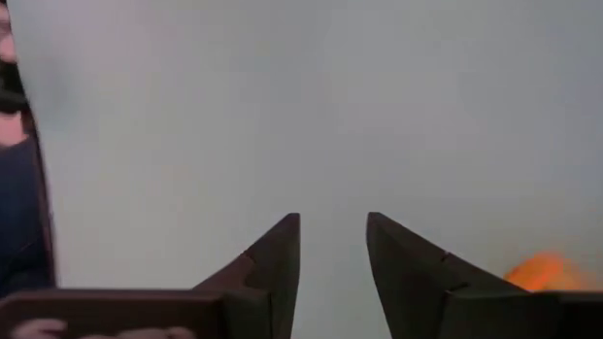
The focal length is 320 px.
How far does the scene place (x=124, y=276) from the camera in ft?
0.759

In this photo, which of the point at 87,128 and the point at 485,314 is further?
the point at 87,128

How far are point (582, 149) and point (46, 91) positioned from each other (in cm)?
40.4

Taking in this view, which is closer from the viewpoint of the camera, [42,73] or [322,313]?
[322,313]

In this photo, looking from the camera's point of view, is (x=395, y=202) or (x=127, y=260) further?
(x=127, y=260)

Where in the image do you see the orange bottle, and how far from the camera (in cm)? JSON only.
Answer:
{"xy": [544, 271], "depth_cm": 15.4}

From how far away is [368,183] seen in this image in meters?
0.187

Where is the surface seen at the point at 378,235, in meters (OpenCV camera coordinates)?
(0.022, 0.019, 0.091)

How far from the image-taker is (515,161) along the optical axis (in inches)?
6.50

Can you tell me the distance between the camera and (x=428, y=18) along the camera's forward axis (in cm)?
18.9

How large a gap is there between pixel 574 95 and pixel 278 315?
0.188m

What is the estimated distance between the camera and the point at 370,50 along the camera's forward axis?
0.198m

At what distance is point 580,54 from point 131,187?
0.977 feet

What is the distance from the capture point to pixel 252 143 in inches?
8.44

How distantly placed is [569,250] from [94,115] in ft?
1.111

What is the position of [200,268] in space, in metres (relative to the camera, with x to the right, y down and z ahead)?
(-0.069, 0.068, 0.214)

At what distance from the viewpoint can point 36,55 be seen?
0.298 m

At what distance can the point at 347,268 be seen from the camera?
18.5 centimetres
